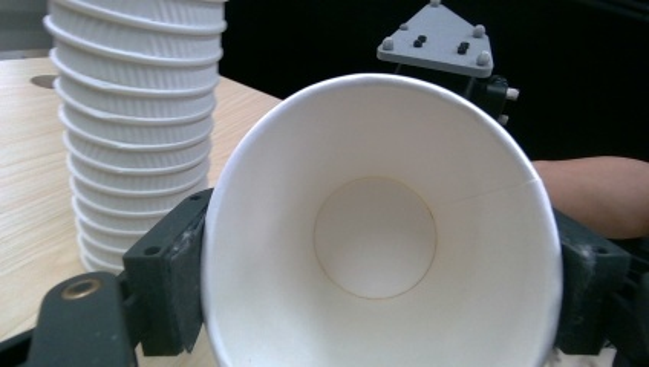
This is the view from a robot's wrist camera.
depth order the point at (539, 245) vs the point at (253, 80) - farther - the point at (253, 80)
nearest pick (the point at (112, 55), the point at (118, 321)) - the point at (118, 321)
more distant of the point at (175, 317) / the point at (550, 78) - the point at (550, 78)
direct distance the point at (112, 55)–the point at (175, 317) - 128 millimeters
